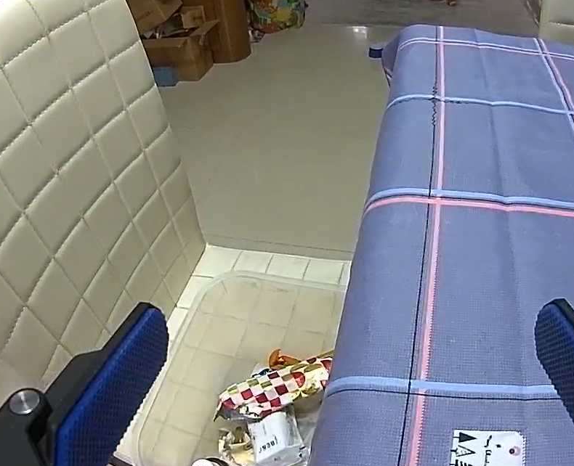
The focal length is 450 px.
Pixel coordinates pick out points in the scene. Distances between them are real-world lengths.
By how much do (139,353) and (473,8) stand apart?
335.6 centimetres

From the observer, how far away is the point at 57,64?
1.334 ft

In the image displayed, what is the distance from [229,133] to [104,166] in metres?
1.396

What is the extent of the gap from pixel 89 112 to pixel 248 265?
1.221 feet

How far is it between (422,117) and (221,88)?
6.105 ft

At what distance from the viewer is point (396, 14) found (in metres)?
2.672

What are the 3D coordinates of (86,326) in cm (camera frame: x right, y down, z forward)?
(-24.1, 11.5, 49.0)

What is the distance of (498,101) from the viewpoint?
44.9cm

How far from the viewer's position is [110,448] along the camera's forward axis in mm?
81

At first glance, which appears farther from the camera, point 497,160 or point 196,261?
point 196,261

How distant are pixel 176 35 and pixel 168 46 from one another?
6.7cm

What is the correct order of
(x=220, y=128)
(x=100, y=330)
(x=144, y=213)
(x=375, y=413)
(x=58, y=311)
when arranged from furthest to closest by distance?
(x=220, y=128) > (x=144, y=213) > (x=100, y=330) > (x=58, y=311) > (x=375, y=413)

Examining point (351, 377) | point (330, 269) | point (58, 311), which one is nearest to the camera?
point (351, 377)

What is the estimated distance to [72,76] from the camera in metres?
0.428

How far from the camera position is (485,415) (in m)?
0.228

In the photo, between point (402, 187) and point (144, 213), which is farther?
point (144, 213)

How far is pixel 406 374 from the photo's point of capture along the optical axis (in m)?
0.257

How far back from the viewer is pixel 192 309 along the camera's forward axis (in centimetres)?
48.8

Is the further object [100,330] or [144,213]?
[144,213]

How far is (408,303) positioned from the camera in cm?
29.2

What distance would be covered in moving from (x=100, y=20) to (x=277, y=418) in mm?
490

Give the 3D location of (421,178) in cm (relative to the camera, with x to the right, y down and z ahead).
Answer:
(11.7, -4.7, 37.5)

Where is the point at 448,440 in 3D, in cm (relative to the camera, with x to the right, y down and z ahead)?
(8.7, 12.0, 22.3)
